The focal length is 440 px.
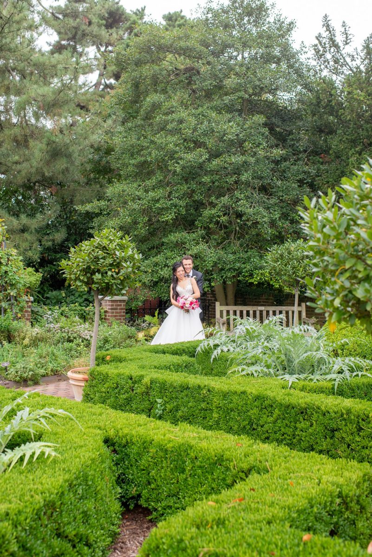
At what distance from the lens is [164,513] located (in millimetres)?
2781

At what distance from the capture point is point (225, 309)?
10539 millimetres

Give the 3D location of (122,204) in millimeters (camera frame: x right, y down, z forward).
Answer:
(-1702, -1994, 11820)

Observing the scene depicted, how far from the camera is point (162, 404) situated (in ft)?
13.3

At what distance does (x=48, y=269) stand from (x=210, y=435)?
12248 millimetres

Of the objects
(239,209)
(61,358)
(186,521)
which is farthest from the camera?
(239,209)

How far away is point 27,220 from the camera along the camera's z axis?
12.8m

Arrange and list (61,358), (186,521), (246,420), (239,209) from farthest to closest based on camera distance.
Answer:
1. (239,209)
2. (61,358)
3. (246,420)
4. (186,521)

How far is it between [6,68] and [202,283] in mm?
9025

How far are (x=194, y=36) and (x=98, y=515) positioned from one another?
11991 millimetres

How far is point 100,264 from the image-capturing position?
5516mm

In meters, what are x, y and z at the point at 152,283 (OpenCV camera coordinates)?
(-0.86, 0.14, 11.34)

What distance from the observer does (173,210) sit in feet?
36.1

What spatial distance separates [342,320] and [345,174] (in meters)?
10.4

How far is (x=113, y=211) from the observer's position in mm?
12570

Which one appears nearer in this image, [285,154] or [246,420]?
[246,420]

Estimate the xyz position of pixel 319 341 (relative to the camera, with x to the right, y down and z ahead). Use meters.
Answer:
(1.45, 0.68, 4.78)

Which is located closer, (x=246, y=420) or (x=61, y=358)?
(x=246, y=420)

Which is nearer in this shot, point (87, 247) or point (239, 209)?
point (87, 247)

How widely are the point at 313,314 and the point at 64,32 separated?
42.5ft

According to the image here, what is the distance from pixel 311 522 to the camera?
6.26ft

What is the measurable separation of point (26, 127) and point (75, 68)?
216 centimetres

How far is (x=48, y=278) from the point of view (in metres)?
14.4
